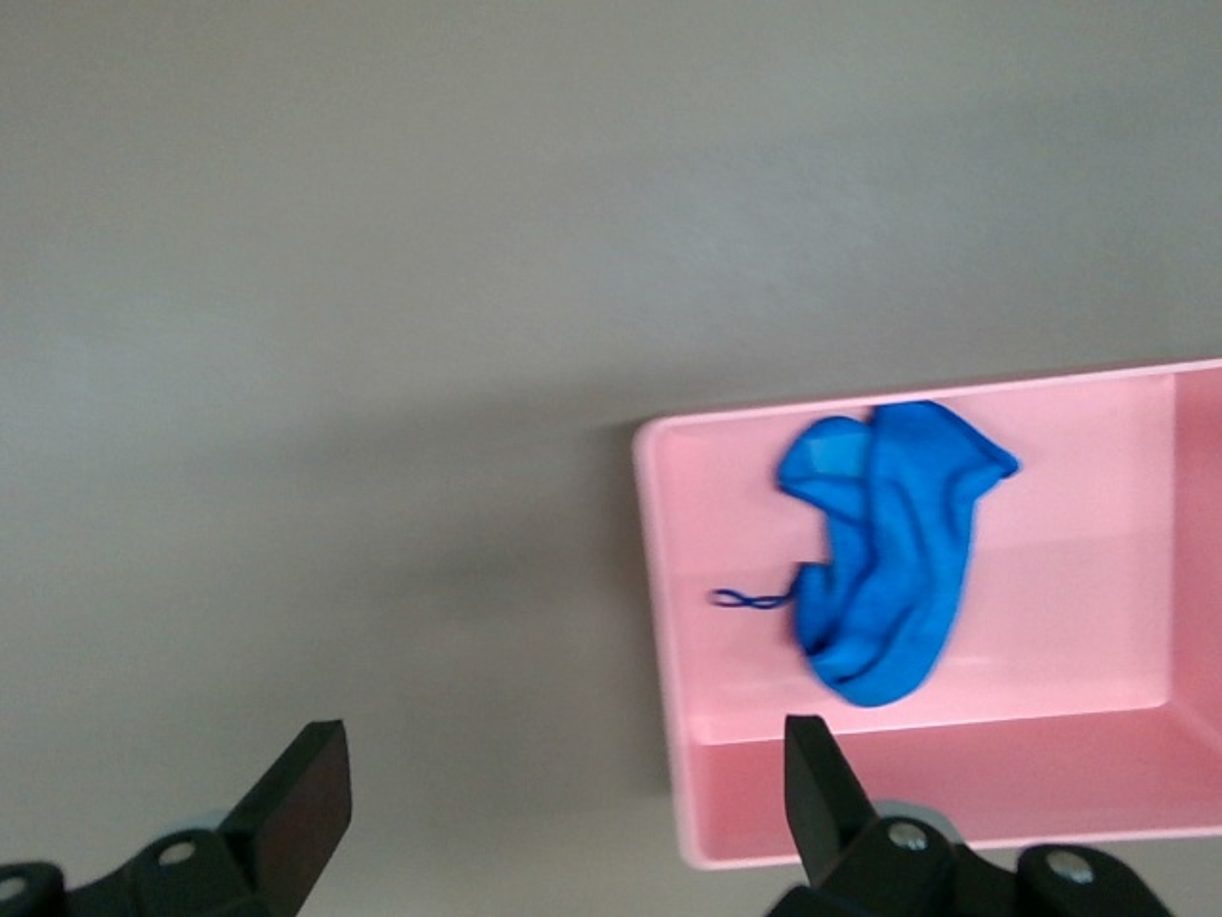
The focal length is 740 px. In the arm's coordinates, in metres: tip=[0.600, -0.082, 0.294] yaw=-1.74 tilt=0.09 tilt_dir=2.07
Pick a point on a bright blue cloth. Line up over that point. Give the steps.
Bright blue cloth: pixel (898, 482)
Going straight down, the gripper lands at: (627, 477)
Error right in the picture ≈ 0.157 m
Error up in the picture ≈ 0.001 m
Picture right, in the arm's axes = (cos(yaw), sin(yaw)) = (cos(-1.74), sin(-1.74)) = (-0.168, -0.986)
Picture up, in the arm's axes = (-sin(yaw), cos(yaw)) = (0.986, -0.168)
Move = error right × picture right + error up × picture up = 0.157 × (-0.168, -0.986) + 0.001 × (0.986, -0.168) = (-0.025, -0.155) m
New position = tip + move = (0.600, -0.082) + (-0.025, -0.155) = (0.575, -0.237) m
Length of the move = √((-0.025)² + (-0.155)²) = 0.157 m
Already lined up (within 0.02 m)? 0.157 ≥ 0.02, so no
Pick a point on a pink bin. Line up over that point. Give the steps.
Pink bin: pixel (1062, 721)
Going straight down, the gripper lands at: (627, 477)
Error right in the picture ≈ 0.273 m
Error up in the picture ≈ -0.155 m
Picture right, in the arm's axes = (cos(yaw), sin(yaw)) = (cos(-1.74), sin(-1.74)) = (-0.168, -0.986)
Picture up, in the arm's axes = (-sin(yaw), cos(yaw)) = (0.986, -0.168)
Move = error right × picture right + error up × picture up = 0.273 × (-0.168, -0.986) + (-0.155) × (0.986, -0.168) = (-0.199, -0.243) m
New position = tip + move = (0.600, -0.082) + (-0.199, -0.243) = (0.401, -0.325) m
Length of the move = √((-0.199)² + (-0.243)²) = 0.314 m
Already lined up (within 0.02 m)? 0.314 ≥ 0.02, so no
